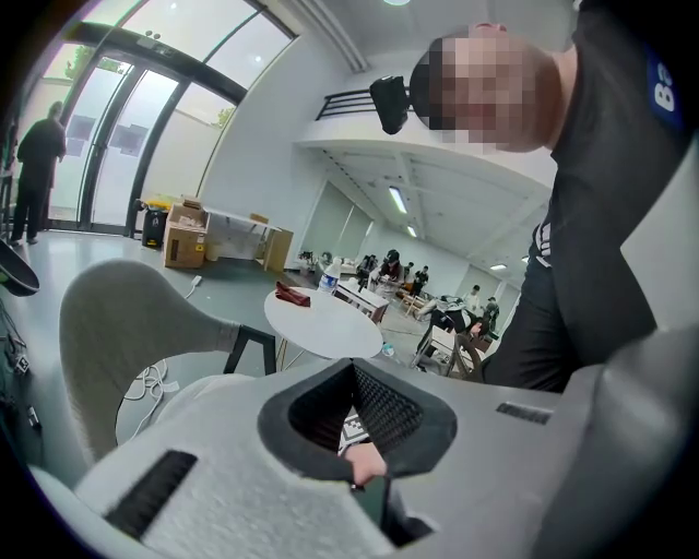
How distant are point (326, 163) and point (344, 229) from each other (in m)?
2.26

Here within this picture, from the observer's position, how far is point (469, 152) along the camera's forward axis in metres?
1.24

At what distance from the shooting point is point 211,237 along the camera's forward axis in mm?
1972

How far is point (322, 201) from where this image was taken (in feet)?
12.84

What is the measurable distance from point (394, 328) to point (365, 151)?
11.366ft

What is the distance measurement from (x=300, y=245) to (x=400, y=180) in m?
2.72

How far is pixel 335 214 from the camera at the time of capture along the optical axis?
4564 mm

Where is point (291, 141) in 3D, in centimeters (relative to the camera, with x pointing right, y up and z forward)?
(-108.2, 252.0, 239.2)

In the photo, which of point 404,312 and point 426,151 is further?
point 404,312

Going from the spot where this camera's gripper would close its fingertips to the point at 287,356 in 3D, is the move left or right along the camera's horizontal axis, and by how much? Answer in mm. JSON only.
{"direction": "left", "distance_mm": 497}

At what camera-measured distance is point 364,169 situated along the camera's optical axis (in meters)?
3.27

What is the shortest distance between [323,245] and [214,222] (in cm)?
311.0

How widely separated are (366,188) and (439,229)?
2.56 meters

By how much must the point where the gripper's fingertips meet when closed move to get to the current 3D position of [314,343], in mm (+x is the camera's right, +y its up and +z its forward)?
(-113, -130, 339)

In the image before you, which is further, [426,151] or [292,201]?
[292,201]

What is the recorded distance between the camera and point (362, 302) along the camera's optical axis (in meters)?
1.79

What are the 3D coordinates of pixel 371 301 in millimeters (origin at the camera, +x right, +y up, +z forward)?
(235, -249, 1801)

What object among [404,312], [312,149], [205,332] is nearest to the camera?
[205,332]

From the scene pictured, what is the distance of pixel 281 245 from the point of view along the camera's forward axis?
11.003 feet

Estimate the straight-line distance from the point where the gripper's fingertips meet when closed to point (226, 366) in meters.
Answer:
0.59

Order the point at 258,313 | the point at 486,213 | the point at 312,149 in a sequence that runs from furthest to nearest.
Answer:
the point at 312,149, the point at 486,213, the point at 258,313

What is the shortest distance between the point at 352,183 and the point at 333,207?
88.4 cm

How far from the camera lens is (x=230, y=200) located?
85.38 inches

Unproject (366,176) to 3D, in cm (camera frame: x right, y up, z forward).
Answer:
(38.1, 248.6, 358.4)

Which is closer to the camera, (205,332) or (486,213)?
(205,332)

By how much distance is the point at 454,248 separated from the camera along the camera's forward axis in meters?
5.19

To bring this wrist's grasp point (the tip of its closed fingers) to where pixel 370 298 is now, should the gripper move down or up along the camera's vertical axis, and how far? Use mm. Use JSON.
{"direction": "down", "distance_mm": 169}
